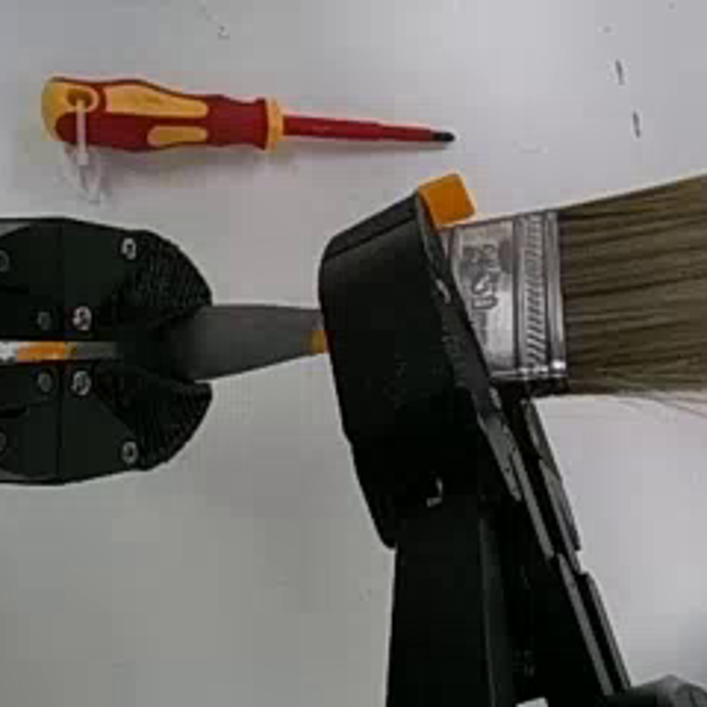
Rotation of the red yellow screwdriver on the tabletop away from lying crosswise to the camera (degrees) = 9 degrees
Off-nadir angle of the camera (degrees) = 19 degrees
